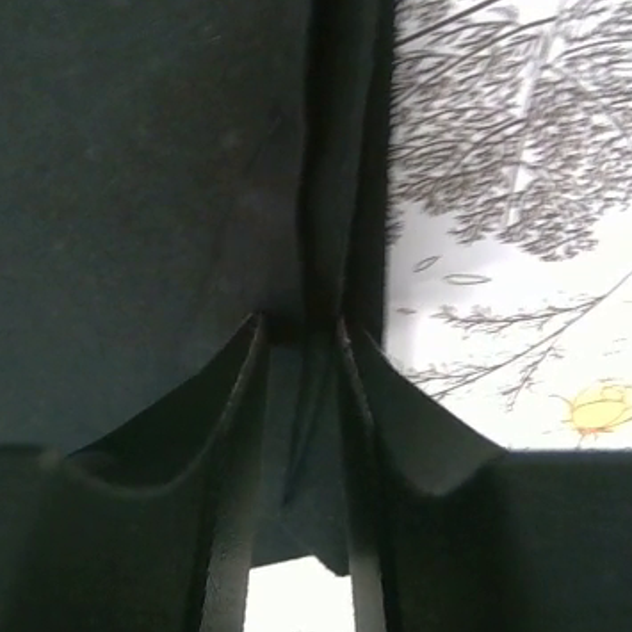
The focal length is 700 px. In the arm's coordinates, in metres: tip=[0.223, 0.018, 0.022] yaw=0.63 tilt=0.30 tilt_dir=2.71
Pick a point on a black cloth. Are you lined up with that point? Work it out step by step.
Black cloth: pixel (63, 50)
Where the gripper would land: (307, 303)
Gap right in the image ≈ -0.046 m
Gap up in the image ≈ 0.056 m
Image right, in the arm's axes = (cos(yaw), sin(yaw)) = (cos(0.63), sin(0.63)) = (0.808, 0.589)
Image up, in the arm's axes = (-sin(yaw), cos(yaw)) = (-0.589, 0.808)
Move = gap right × image right + gap up × image up = -0.046 × (0.808, 0.589) + 0.056 × (-0.589, 0.808) = (-0.070, 0.018) m
Target = tip + move = (0.223, 0.018) + (-0.070, 0.018) = (0.153, 0.036) m
Distance to move = √((-0.070)² + 0.018²) = 0.072 m
Lined up (within 0.02 m)? 0.072 ≥ 0.02, so no
